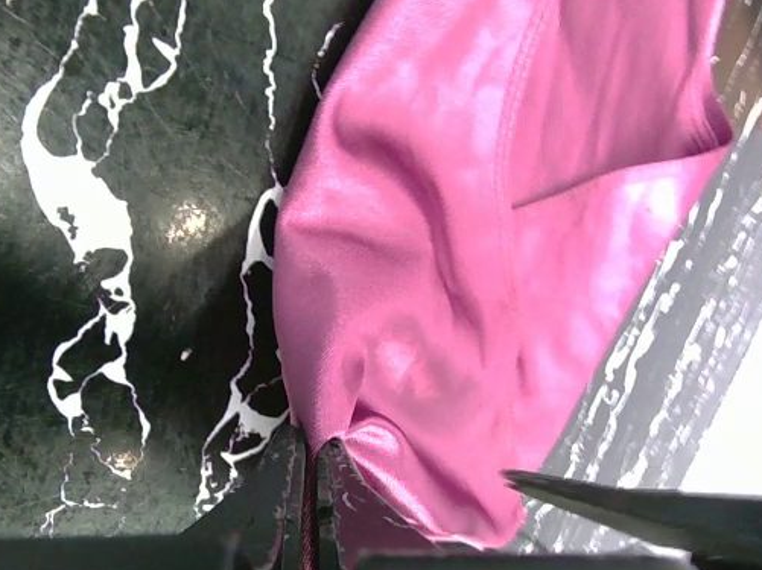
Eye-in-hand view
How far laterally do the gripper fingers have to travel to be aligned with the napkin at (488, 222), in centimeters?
6.0 centimeters right, approximately.

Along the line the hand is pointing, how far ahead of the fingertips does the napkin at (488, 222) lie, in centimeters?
Approx. 9.2 centimeters.

